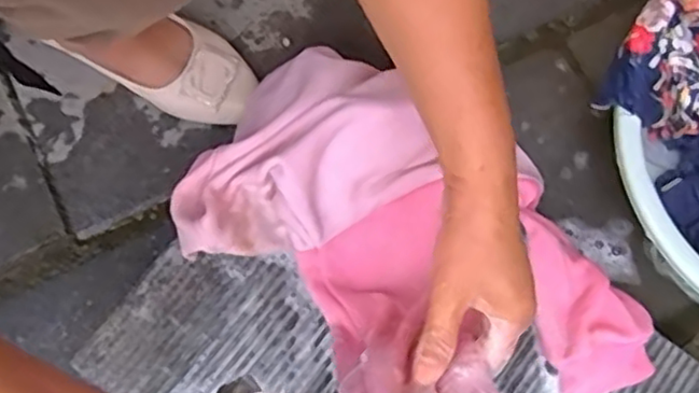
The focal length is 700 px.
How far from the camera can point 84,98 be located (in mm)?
728

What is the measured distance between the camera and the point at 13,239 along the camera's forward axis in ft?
2.260

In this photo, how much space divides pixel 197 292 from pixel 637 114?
38.5 cm

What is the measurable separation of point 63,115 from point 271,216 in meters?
0.285

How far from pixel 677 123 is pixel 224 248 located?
0.404 m

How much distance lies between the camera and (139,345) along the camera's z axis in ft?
1.815

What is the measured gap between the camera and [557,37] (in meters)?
0.725

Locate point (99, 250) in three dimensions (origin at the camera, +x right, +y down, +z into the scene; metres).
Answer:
(-0.231, 0.052, 0.682)

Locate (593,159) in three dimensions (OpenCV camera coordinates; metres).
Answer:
(0.246, -0.036, 0.681)

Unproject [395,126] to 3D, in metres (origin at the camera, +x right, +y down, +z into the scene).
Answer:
(0.039, -0.055, 0.557)

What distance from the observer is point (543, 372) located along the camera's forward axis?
55.6 centimetres

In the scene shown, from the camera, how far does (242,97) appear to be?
697mm

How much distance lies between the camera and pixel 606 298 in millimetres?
551

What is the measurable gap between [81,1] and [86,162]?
1.402 feet

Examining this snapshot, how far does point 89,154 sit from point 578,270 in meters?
0.476

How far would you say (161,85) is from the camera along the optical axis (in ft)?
2.235

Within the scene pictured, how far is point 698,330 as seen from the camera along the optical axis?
2.065ft
